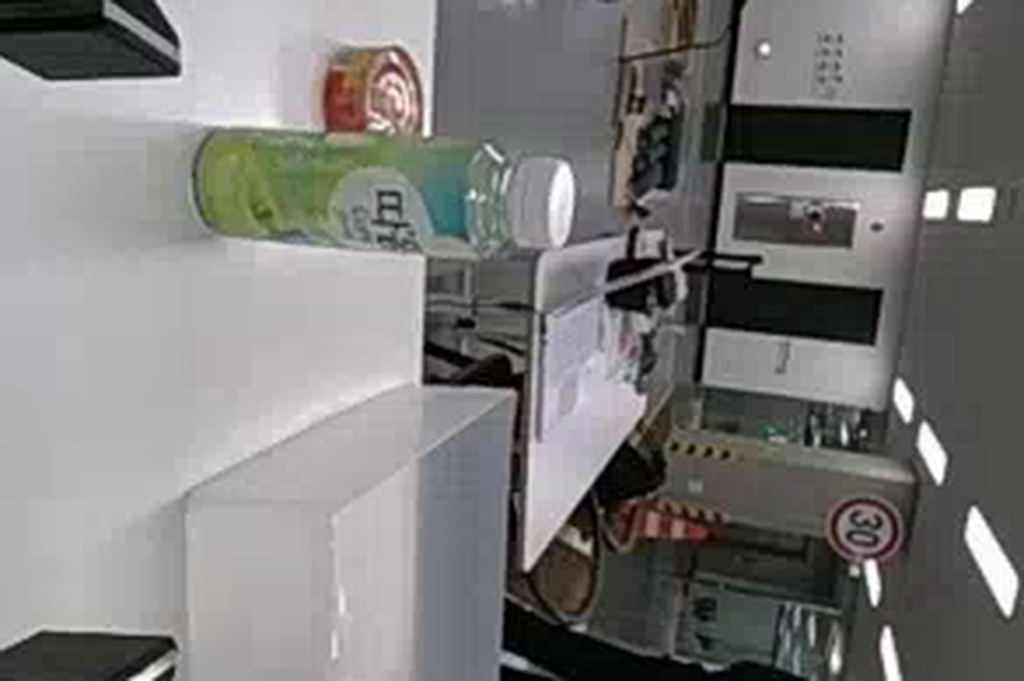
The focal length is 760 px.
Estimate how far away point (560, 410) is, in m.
1.464
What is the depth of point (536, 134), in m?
3.559
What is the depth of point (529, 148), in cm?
349.6
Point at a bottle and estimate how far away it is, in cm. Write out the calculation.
Position in the image: (435, 197)
Edge pixels: (379, 251), (390, 136)
Apparent size = √((390 − 379)² + (251 − 136)²) = 116 px
Physical size ≈ 5.1 cm
Depth = focal length × physical size ÷ apparent size = 760 × 5.1 ÷ 116 = 33.4 cm
